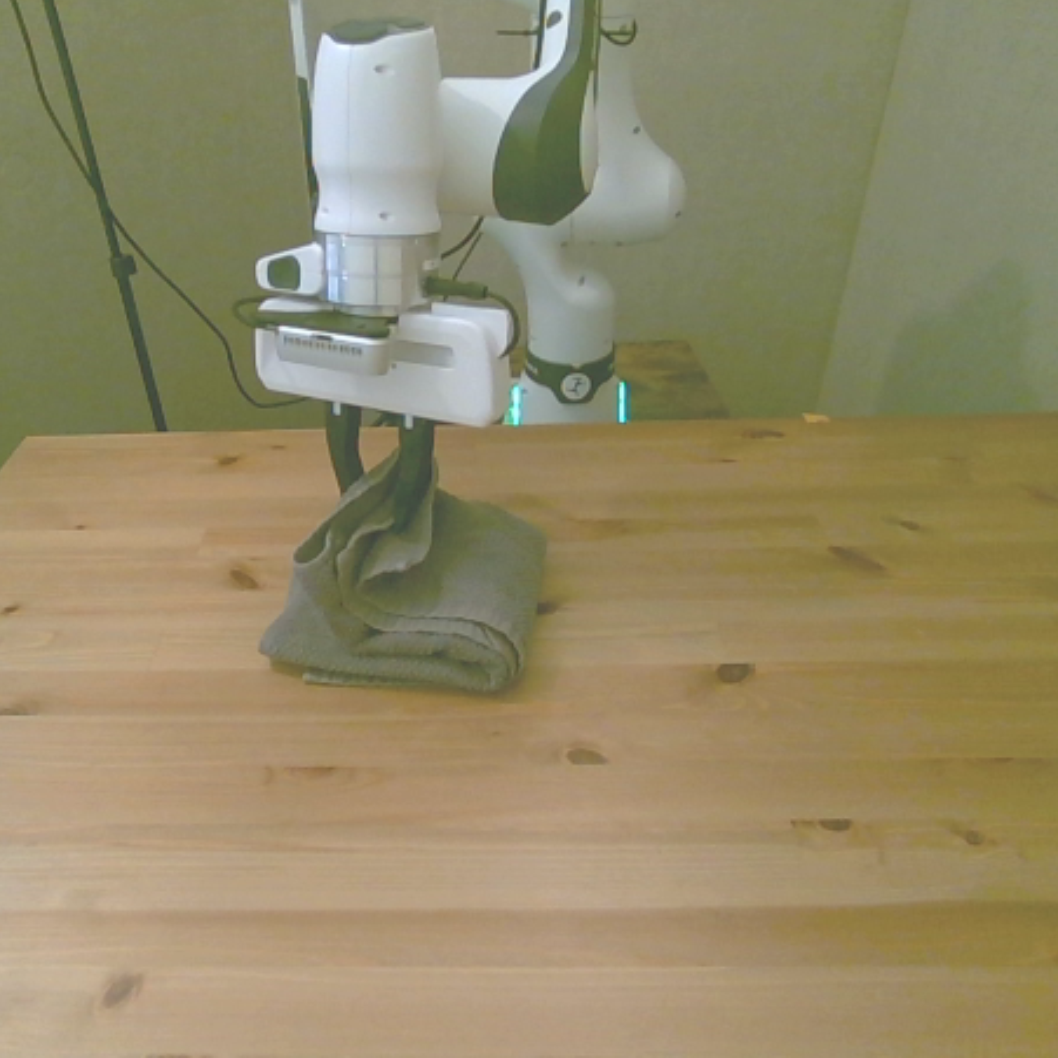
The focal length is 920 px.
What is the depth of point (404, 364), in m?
0.644
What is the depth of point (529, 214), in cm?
64.9
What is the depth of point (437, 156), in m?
0.604
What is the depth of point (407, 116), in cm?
57.4
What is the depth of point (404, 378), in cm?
64.8
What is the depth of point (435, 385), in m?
0.638
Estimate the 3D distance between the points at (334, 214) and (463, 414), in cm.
15.7
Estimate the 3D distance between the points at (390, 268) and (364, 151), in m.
0.074
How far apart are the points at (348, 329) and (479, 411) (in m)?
0.115
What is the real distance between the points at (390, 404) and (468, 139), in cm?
18.9
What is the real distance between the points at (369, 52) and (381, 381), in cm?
21.1
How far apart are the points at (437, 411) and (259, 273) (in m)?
0.162
